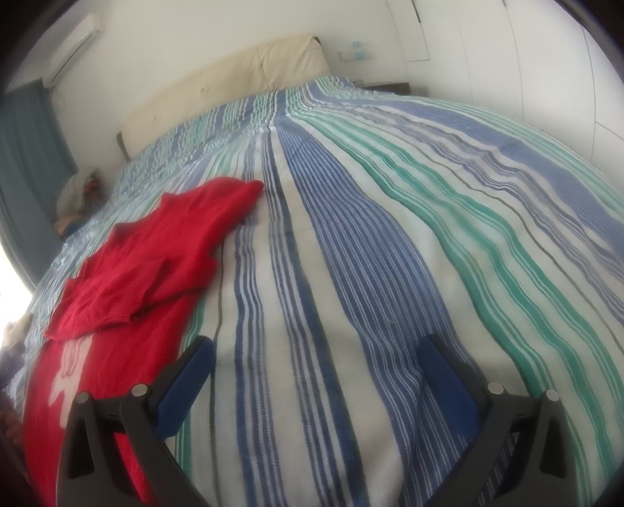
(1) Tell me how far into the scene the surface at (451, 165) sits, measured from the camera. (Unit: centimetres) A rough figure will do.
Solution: Close to 17 centimetres.
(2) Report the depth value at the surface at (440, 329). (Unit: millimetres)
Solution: Around 87 millimetres.
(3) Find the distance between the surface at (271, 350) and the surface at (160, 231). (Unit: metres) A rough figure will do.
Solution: approx 0.23 metres
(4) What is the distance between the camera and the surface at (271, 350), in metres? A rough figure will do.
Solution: 0.10 metres or so.
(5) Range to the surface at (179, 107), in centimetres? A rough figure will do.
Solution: I'd say 117 centimetres.
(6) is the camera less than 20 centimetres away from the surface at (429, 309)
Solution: yep
